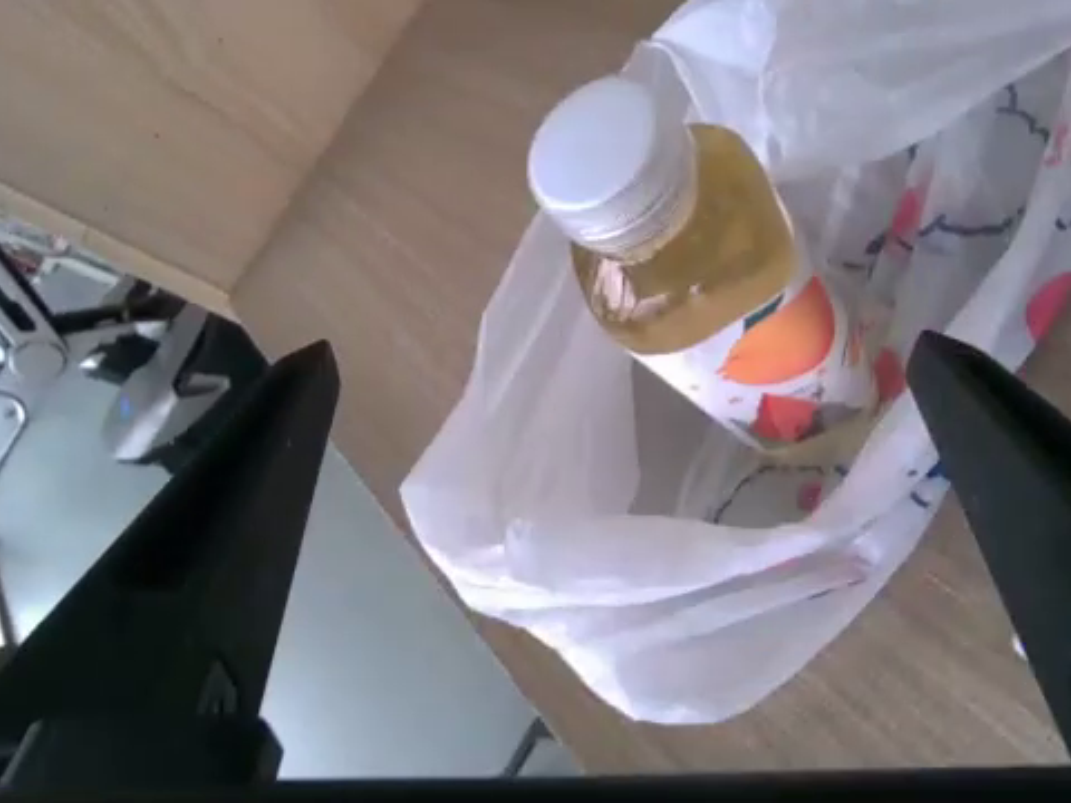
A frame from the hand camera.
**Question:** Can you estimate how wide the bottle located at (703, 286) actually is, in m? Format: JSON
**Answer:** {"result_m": 0.060}

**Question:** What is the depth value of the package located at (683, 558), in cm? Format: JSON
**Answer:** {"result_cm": 25.2}

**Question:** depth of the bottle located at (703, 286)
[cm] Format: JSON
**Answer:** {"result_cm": 19.8}

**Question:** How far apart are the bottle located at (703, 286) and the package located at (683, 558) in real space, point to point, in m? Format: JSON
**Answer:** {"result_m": 0.101}

